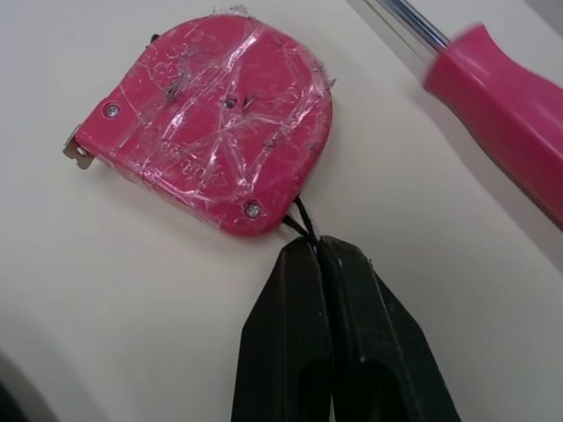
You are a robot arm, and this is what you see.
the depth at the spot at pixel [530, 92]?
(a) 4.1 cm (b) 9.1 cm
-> (b)
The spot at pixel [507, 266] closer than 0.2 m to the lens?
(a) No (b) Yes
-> (b)
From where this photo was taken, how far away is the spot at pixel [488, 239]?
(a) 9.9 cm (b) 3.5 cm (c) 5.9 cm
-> (a)
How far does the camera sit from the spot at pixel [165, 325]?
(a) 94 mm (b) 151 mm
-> (a)
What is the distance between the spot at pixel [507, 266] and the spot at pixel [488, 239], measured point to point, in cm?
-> 0.9 cm.
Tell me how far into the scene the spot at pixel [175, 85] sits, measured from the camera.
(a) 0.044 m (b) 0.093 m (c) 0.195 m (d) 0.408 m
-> (b)
